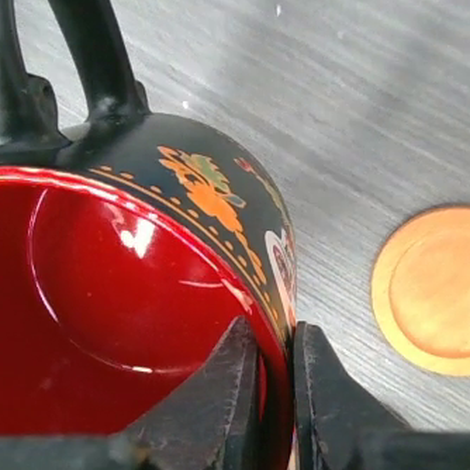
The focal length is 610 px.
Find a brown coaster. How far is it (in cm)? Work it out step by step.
Pixel: (460, 282)
Edges: (460, 207), (460, 375)
Apparent size = 375 - 207 = 168 px
Actual size ≈ 8.9 cm
Distance from the camera = focal length × actual size / apparent size = 610 × 8.9 / 168 = 32.3 cm
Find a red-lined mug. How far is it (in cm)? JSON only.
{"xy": [33, 284], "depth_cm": 18.9}
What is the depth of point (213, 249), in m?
0.11
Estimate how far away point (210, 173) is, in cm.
13.6
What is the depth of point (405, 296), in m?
0.33
